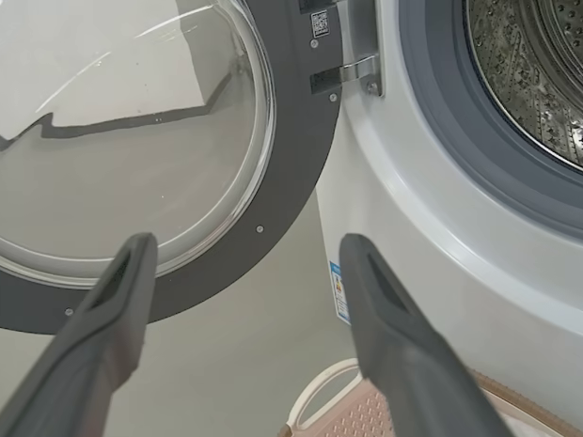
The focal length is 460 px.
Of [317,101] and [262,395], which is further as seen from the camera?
[262,395]

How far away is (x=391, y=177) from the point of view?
46.2 centimetres

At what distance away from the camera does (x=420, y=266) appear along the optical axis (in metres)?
0.482

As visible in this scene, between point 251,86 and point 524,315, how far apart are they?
292mm

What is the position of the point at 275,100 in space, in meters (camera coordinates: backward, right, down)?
(-0.385, -0.013, -0.100)

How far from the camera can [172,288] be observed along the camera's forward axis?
1.400 feet

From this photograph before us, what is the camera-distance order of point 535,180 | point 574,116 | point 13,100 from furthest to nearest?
1. point 574,116
2. point 535,180
3. point 13,100

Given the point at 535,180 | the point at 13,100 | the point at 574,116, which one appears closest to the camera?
the point at 13,100

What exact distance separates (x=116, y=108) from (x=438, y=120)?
0.264m

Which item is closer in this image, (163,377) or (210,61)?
(210,61)

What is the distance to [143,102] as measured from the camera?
0.338 metres

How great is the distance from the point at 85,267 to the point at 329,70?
0.889 feet

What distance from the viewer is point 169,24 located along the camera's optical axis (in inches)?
12.55

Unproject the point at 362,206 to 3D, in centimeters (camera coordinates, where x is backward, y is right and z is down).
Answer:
(-50.7, 7.5, -1.4)

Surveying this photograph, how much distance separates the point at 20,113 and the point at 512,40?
517 millimetres

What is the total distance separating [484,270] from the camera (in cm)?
43.4

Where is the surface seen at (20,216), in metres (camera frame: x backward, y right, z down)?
(-0.335, -0.209, 0.000)

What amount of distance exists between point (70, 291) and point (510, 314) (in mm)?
374

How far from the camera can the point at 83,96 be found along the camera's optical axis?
31.5 cm

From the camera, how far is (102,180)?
13.86 inches

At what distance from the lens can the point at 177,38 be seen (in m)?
0.326

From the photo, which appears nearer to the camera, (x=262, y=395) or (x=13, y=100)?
(x=13, y=100)

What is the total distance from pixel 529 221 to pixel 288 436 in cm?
26.8
